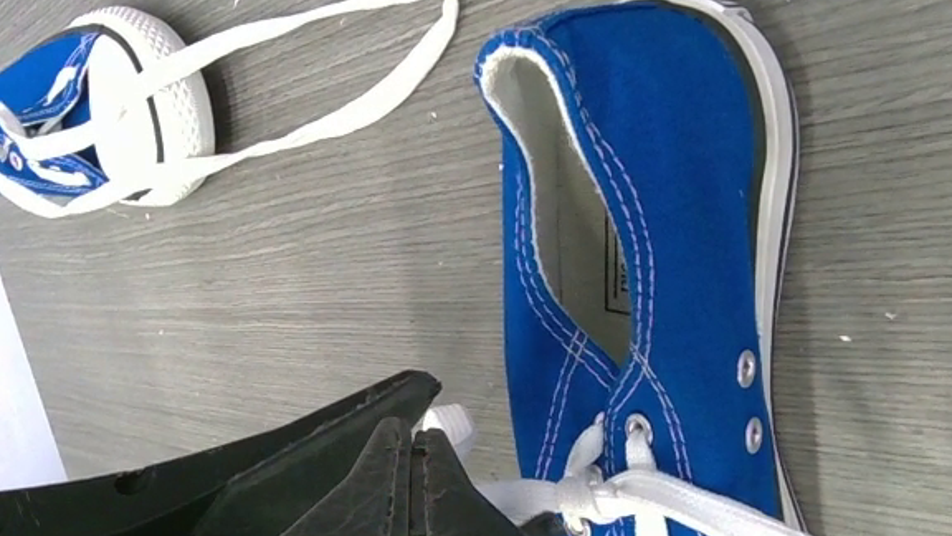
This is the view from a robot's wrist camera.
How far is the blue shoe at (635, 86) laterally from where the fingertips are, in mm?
Right: 44 millimeters
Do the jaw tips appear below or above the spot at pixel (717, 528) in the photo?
Above
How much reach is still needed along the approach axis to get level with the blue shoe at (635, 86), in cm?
4.9 centimeters
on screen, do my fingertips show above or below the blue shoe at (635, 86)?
Below
